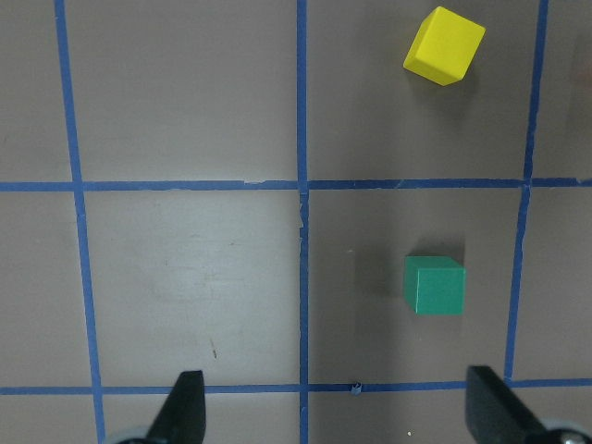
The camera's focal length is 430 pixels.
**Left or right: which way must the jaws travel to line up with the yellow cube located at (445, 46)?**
Going by the photo, right.

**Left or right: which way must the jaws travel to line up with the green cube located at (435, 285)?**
Going by the photo, right.

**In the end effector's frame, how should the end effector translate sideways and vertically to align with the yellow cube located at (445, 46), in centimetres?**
Shift 11.8cm right and 19.0cm up.

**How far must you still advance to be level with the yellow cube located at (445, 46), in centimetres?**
That'd be 25.0cm.

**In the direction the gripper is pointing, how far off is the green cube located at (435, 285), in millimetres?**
268mm in the pointing direction.

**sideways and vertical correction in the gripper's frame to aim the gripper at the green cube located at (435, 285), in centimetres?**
Go 12.2cm right and 3.4cm down.

